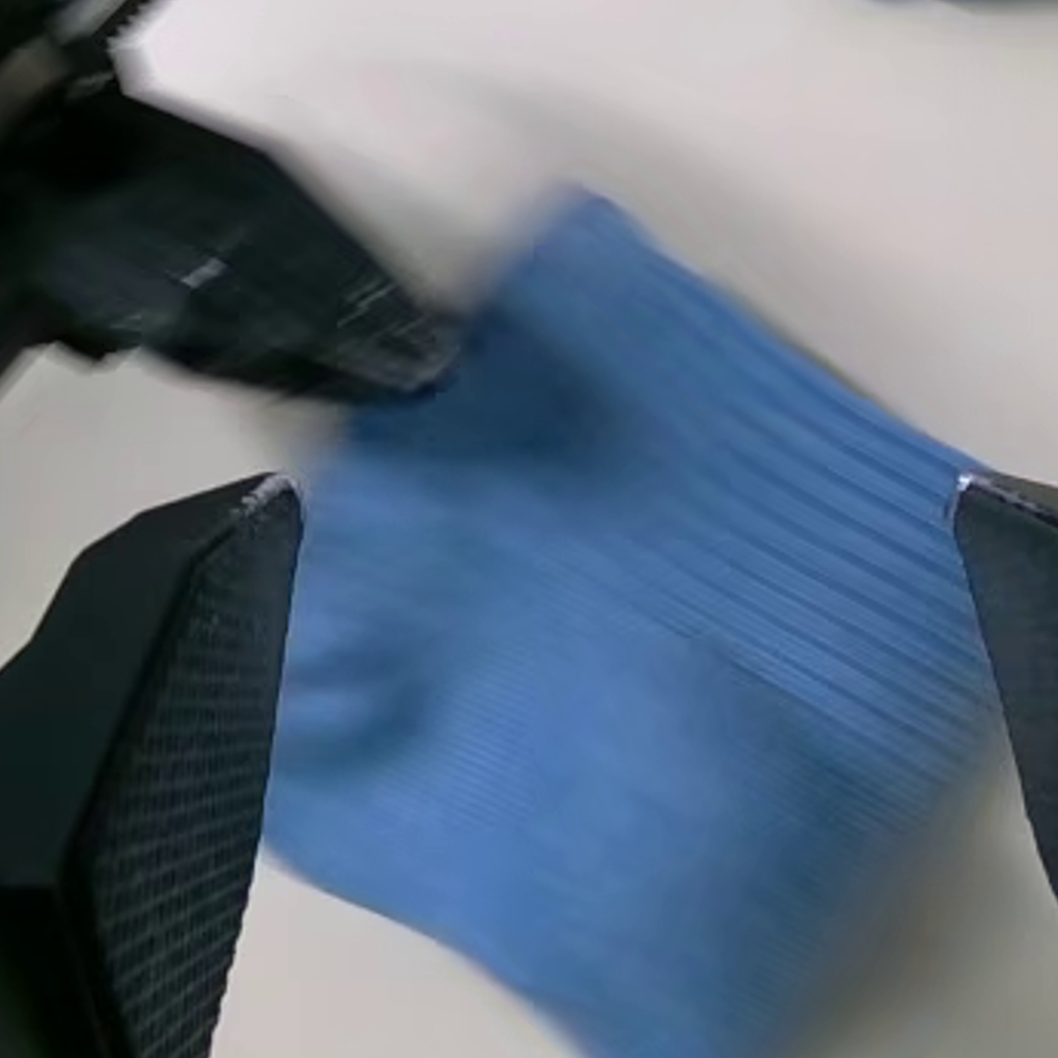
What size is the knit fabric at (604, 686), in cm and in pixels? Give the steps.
True size ~ 9.2 cm
Endpoints: (430, 933), (826, 372)
Size in pixels = sqrt((826 - 430)**2 + (933 - 372)**2) = 687 px
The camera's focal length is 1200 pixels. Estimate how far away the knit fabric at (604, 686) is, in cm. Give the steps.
Depth = focal length * true size / size in pixels = 1200 * 9.2 / 687 = 16.1 cm
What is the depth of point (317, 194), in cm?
14.8
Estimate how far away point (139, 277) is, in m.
0.152
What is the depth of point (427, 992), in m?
0.155
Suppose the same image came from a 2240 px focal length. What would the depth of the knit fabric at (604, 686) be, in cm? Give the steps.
Depth = focal length * true size / size in pixels = 2240 * 9.2 / 687 = 30.0 cm
